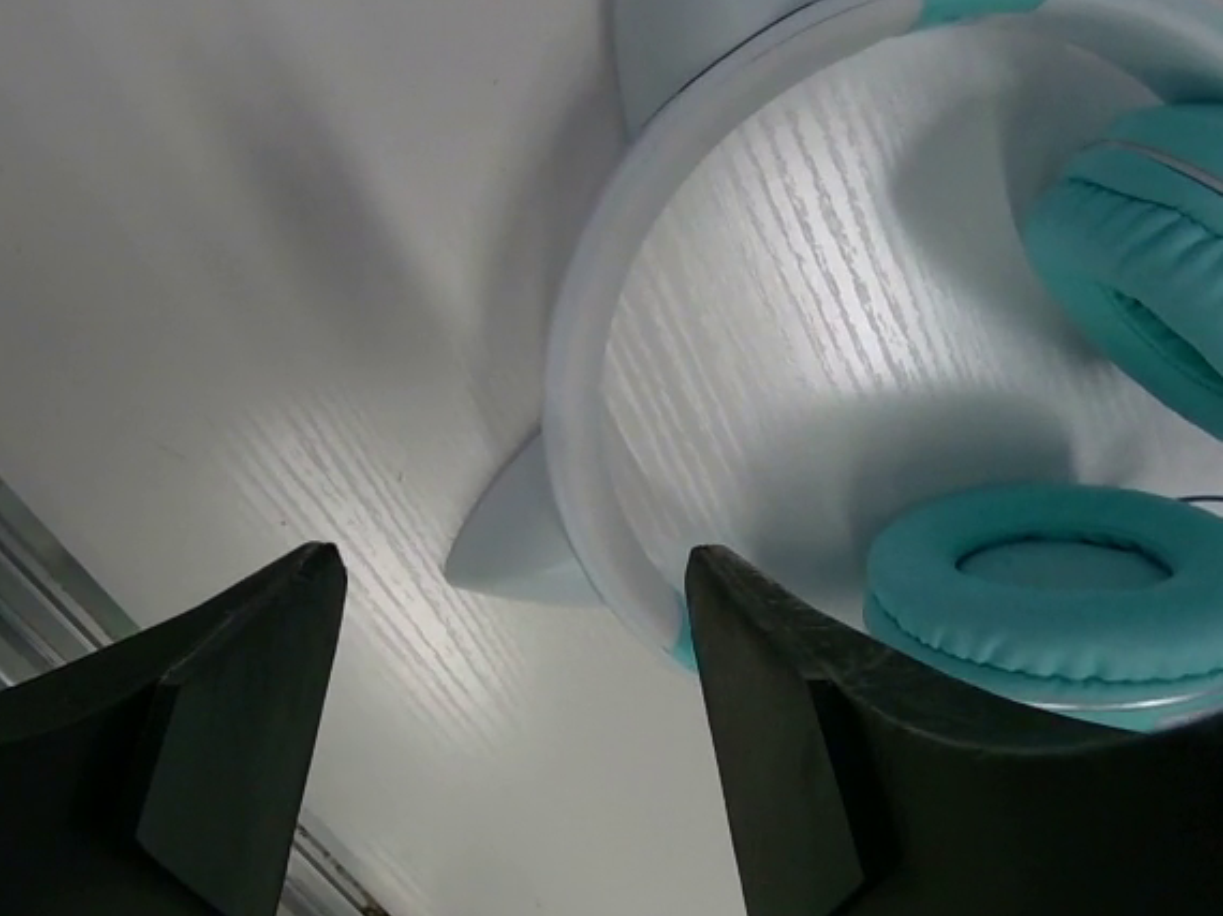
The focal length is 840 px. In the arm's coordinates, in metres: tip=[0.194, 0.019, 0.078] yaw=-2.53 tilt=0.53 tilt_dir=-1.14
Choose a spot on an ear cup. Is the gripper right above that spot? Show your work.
Ear cup: pixel (1125, 234)
Where the gripper would land: (492, 433)
Offset right in the image ≈ 0.117 m
Offset up in the image ≈ 0.052 m
Image right, in the arm's axes = (cos(yaw), sin(yaw)) = (cos(-2.53), sin(-2.53)) = (-0.819, -0.574)
Image up, in the arm's axes = (-sin(yaw), cos(yaw)) = (0.574, -0.819)
Move = offset right × image right + offset up × image up = 0.117 × (-0.819, -0.574) + 0.052 × (0.574, -0.819) = (-0.066, -0.110) m
Goal = tip + move = (0.194, 0.019) + (-0.066, -0.110) = (0.128, -0.091) m
Length of the move = √((-0.066)² + (-0.110)²) = 0.128 m
Lined up (within 0.02 m)? 0.128 ≥ 0.02, so no
